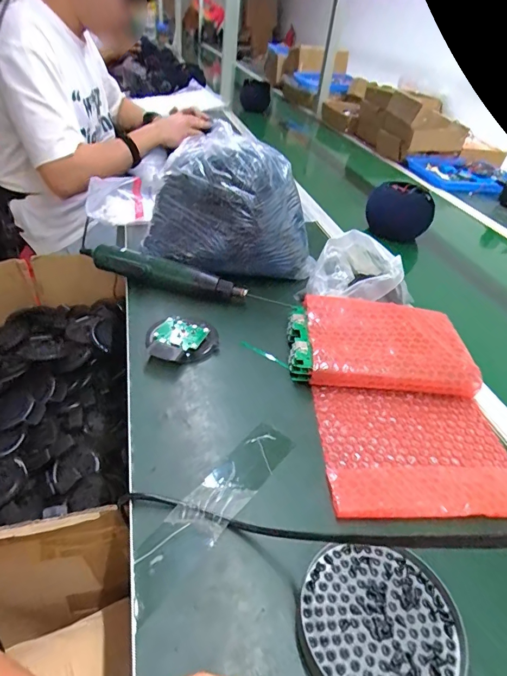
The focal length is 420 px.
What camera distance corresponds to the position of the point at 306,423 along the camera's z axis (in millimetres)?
447

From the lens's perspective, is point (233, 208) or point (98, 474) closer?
point (233, 208)

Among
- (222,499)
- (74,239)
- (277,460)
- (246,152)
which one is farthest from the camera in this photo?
(74,239)

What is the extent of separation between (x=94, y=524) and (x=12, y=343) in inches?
20.32

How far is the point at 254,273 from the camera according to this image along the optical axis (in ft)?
2.146

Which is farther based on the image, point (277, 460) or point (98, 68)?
point (98, 68)

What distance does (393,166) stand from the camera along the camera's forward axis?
4.645ft

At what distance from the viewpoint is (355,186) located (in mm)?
1588

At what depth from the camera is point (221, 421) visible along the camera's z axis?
1.457 feet

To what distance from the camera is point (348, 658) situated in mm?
279

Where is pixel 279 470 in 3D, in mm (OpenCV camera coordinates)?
(25, 127, 399)

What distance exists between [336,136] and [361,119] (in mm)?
148

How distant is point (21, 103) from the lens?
864mm

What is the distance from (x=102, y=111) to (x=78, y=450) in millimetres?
963

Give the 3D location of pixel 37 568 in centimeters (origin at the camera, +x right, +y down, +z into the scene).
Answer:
(-26.5, 28.4, 51.1)

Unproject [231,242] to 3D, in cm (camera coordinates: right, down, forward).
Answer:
(-3.2, -14.0, 60.9)

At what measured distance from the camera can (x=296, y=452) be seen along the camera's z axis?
1.366 feet

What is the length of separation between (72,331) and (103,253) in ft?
1.020

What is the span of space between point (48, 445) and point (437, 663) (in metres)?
0.696

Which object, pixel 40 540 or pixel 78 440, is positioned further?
pixel 78 440

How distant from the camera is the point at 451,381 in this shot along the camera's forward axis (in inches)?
18.99

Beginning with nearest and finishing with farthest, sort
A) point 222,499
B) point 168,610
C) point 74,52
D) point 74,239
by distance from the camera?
1. point 168,610
2. point 222,499
3. point 74,239
4. point 74,52

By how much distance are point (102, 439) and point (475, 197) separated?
46.70 inches
